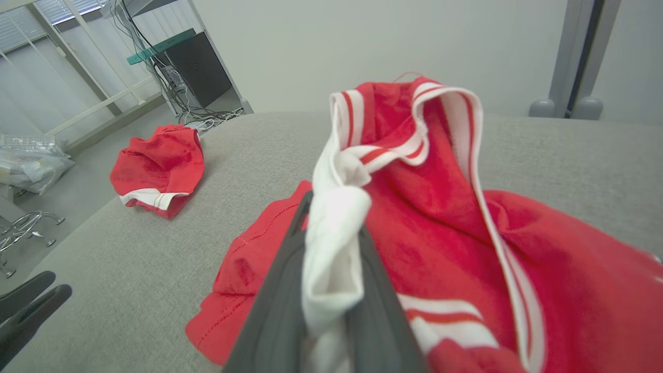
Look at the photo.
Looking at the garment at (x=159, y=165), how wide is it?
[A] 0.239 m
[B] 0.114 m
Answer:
[B]
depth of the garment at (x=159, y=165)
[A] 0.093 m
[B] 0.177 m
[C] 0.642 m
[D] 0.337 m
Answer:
[D]
